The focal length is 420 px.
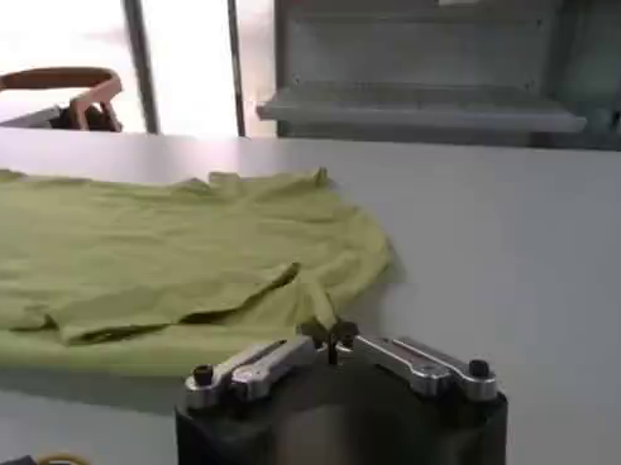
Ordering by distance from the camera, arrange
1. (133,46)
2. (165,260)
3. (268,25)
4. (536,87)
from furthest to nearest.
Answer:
(133,46)
(268,25)
(536,87)
(165,260)

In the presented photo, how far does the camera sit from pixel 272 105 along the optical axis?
1242mm

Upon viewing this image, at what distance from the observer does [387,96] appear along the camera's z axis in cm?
131.3

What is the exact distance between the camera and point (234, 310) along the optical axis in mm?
304

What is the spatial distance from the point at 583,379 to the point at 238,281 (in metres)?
0.243

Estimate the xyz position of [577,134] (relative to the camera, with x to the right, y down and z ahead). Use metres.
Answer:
(0.759, -0.278, 1.174)

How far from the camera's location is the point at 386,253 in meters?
0.362

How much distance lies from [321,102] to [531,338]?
1.091 metres

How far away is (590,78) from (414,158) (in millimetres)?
1105

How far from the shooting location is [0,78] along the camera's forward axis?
1788mm

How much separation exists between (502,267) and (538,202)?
16.1cm

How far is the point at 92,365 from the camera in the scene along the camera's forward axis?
0.254 m

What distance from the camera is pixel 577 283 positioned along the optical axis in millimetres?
332

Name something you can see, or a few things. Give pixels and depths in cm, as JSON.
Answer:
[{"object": "T-shirt", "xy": [134, 254], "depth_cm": 37.6}]

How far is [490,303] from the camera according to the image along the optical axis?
12.28 inches

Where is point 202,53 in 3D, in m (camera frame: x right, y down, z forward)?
(-0.459, -0.762, 1.803)

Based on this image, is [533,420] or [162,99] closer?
[533,420]

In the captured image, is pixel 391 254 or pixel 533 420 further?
pixel 391 254
